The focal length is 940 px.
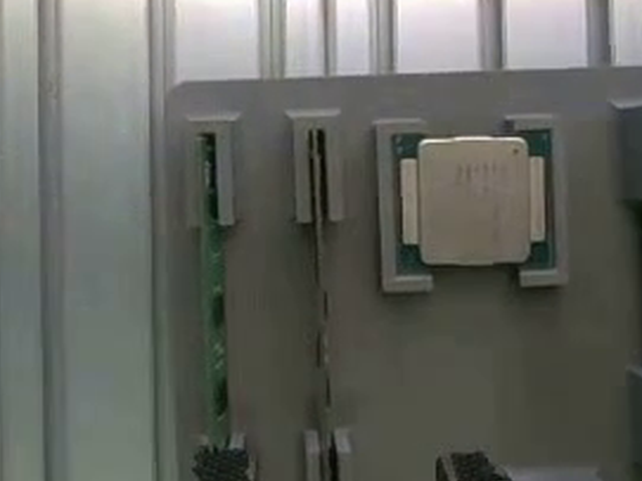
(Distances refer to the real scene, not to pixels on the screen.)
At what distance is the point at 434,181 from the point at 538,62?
0.207ft

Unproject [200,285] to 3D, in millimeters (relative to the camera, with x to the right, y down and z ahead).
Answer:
(-43, 15, 332)

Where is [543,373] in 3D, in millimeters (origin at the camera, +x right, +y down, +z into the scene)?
(78, 46, 338)

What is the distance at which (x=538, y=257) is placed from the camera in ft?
1.065

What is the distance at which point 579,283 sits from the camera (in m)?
0.336

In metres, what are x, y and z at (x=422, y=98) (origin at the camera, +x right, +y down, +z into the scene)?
(0.036, -0.051, 0.329)

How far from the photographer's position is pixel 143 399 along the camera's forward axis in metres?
0.339

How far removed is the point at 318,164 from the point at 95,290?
9.5 centimetres

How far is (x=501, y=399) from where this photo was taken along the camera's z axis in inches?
13.31

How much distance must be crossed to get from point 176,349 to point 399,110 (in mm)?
116

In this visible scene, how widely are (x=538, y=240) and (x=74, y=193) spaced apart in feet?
0.537

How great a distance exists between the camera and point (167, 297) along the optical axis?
337mm

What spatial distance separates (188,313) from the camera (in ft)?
1.097

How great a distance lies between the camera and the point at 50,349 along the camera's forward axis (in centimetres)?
33.7

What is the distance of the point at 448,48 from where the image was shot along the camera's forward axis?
334 millimetres

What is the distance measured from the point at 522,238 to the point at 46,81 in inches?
6.96

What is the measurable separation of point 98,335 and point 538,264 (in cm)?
15.7

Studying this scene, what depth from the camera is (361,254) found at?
1.083ft
